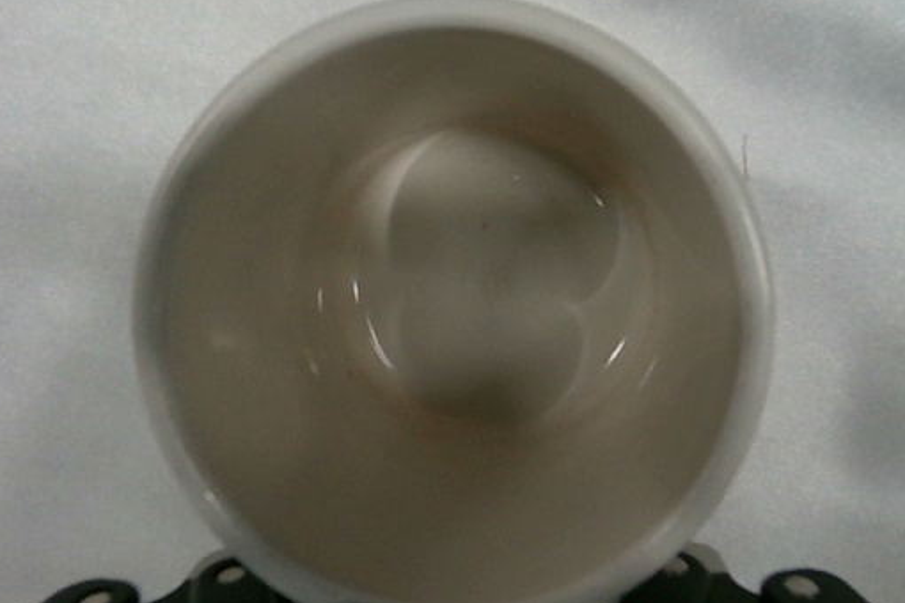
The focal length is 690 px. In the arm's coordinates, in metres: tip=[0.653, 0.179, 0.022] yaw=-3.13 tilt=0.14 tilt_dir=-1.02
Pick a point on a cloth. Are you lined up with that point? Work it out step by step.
Cloth: at (891, 98)
Spot straight below the gripper: (470, 497)
Offset right in the image ≈ 0.104 m
Offset up in the image ≈ 0.096 m
Image right, in the arm's axes = (cos(yaw), sin(yaw)) = (cos(-3.13), sin(-3.13)) = (-1.000, -0.012)
Image up, in the arm's axes = (-sin(yaw), cos(yaw)) = (0.012, -1.000)
Move = offset right * image right + offset up * image up = 0.104 * (-1.000, -0.012) + 0.096 * (0.012, -1.000) = (-0.103, -0.097) m
Target = tip + move = (0.653, 0.179) + (-0.103, -0.097) = (0.550, 0.082) m
Distance to move = sqrt((-0.103)^2 + (-0.097)^2) = 0.141 m
Lined up (within 0.02 m)? 0.141 >= 0.02, so no
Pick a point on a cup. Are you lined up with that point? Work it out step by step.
Cup: at (453, 320)
Spot straight below the gripper: (470, 497)
Offset right in the image ≈ -0.005 m
Offset up in the image ≈ 0.041 m
Image right, in the arm's axes = (cos(yaw), sin(yaw)) = (cos(-3.13), sin(-3.13)) = (-1.000, -0.012)
Image up, in the arm's axes = (-sin(yaw), cos(yaw)) = (0.012, -1.000)
Move = offset right * image right + offset up * image up = -0.005 * (-1.000, -0.012) + 0.041 * (0.012, -1.000) = (0.005, -0.041) m
Target = tip + move = (0.653, 0.179) + (0.005, -0.041) = (0.658, 0.138) m
Distance to move = sqrt(0.005^2 + (-0.041)^2) = 0.041 m
Lined up (within 0.02 m)? 0.041 >= 0.02, so no
